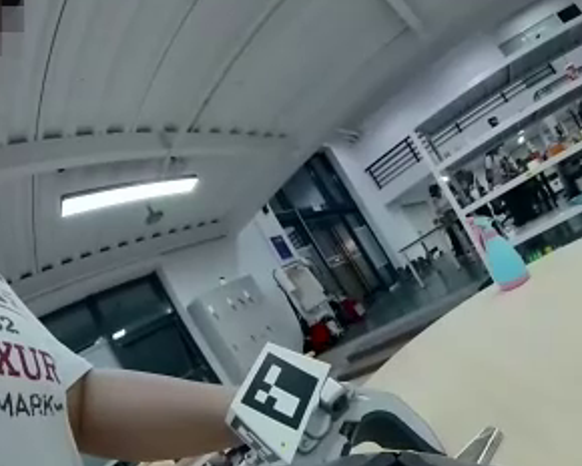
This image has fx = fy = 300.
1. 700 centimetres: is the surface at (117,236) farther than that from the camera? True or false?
false
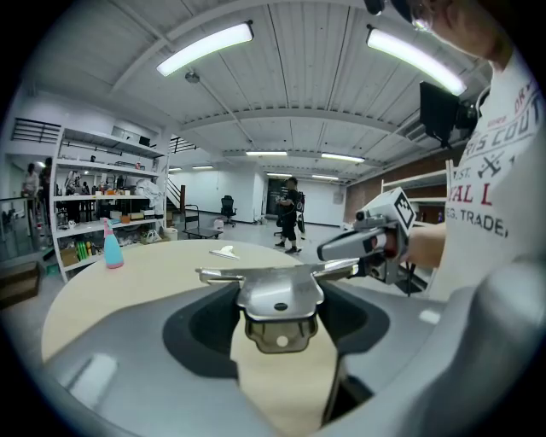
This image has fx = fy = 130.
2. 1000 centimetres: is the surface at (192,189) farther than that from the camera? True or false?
false
